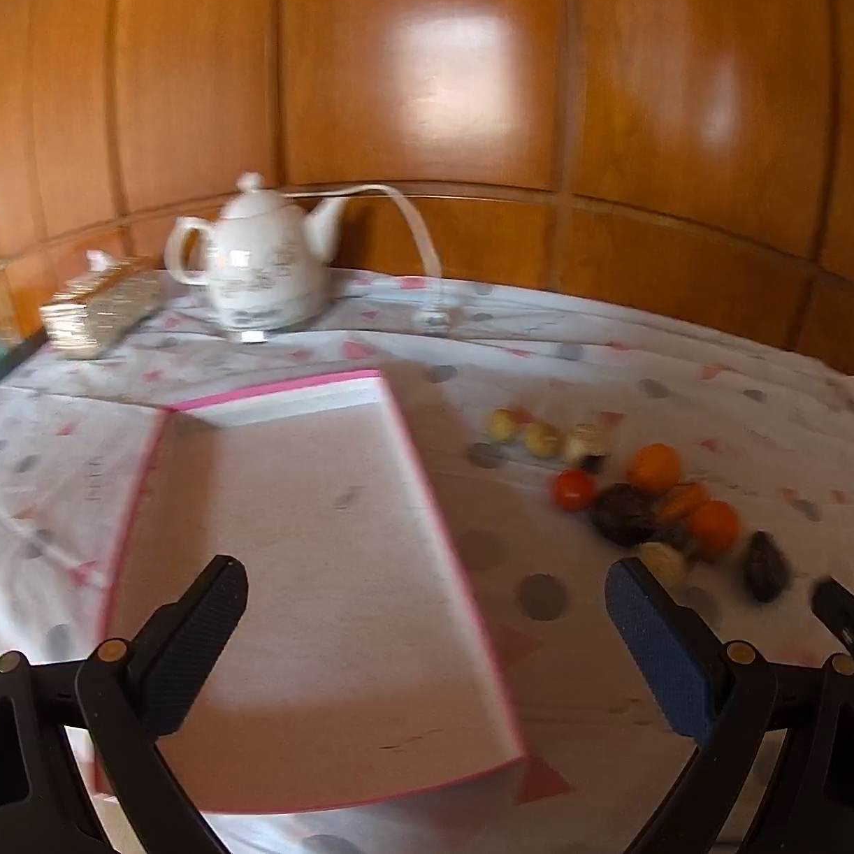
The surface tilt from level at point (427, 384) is 0 deg.
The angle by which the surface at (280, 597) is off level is 1 deg.
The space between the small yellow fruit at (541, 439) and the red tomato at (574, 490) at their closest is 3.3 cm.
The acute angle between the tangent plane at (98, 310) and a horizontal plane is 88 deg.
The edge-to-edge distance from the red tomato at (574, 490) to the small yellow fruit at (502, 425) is 5.5 cm.
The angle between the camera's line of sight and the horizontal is 38 deg.
